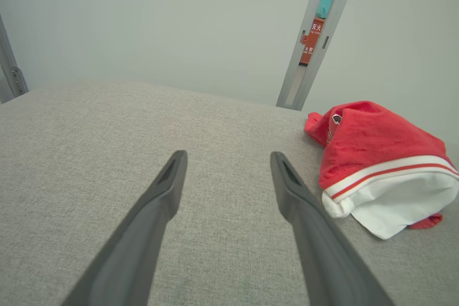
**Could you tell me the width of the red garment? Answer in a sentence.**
Edge to edge, the red garment spans 11.7 cm.

